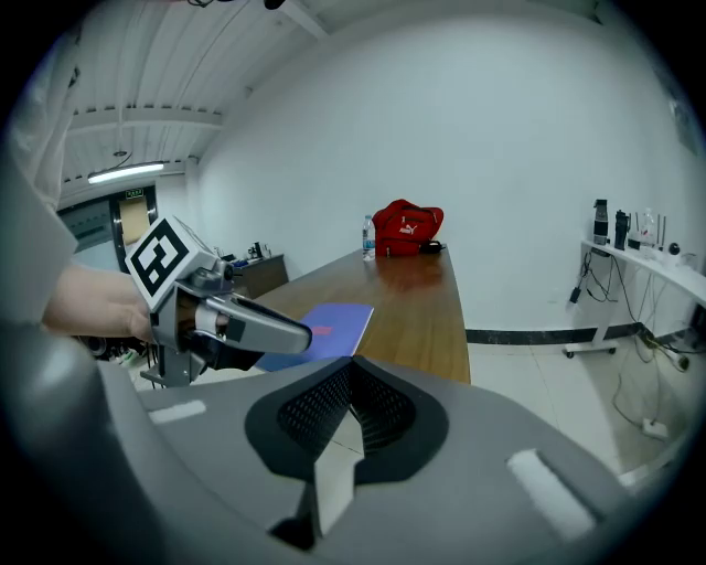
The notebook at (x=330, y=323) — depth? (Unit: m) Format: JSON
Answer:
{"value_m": 0.324}
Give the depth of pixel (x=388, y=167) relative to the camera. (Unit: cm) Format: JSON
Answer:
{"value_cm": 92.2}
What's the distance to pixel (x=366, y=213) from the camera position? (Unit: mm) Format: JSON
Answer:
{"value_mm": 1098}
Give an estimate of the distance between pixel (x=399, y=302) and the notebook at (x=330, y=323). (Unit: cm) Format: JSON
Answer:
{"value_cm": 16.0}
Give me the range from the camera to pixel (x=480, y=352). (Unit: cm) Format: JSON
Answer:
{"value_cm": 100.8}
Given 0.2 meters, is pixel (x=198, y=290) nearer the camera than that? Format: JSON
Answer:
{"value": true}
